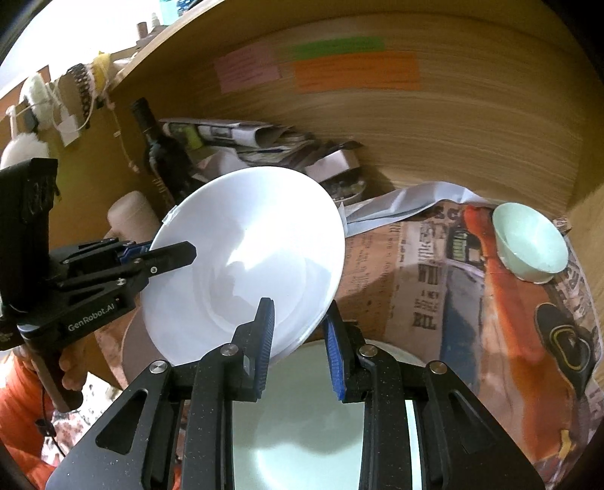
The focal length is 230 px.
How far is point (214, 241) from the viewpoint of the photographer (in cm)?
18.7

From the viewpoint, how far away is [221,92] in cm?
40.2

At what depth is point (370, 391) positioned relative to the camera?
63 millimetres

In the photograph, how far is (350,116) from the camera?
1.108ft

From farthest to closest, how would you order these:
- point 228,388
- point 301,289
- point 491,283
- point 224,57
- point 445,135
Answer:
point 224,57 → point 445,135 → point 491,283 → point 301,289 → point 228,388

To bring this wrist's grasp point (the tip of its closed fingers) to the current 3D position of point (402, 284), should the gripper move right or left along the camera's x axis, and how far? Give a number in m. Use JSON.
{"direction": "right", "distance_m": 0.130}

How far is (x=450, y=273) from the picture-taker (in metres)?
0.251

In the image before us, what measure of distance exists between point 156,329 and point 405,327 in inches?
8.93

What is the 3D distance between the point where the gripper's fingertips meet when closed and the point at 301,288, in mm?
25

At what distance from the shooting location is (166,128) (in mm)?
350

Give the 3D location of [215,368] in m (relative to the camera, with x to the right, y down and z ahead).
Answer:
(-0.026, 0.039, 0.067)

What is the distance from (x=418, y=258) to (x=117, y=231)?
0.468m

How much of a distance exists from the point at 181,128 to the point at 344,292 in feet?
1.223

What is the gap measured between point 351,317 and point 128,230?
1.197ft

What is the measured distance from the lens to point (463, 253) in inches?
10.42

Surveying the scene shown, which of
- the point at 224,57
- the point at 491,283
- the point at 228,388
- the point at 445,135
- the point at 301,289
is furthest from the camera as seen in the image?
the point at 224,57

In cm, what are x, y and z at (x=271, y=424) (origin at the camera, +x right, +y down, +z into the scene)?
(-1.9, 15.4, 16.2)

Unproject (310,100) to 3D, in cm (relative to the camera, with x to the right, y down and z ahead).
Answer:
(2.8, -26.3, 34.7)

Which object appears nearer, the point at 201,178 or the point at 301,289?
the point at 301,289

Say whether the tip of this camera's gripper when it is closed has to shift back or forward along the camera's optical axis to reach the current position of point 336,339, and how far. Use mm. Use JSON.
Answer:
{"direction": "back", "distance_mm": 44}

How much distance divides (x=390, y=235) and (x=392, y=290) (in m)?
0.098

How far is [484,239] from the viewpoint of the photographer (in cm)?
27.2

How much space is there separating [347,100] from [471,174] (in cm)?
24.1

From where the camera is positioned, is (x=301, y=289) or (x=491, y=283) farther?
(x=491, y=283)

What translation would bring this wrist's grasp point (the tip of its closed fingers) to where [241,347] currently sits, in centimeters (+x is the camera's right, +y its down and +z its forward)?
(-2.1, 0.0, -4.8)

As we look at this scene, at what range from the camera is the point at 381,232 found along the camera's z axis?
32.9 cm
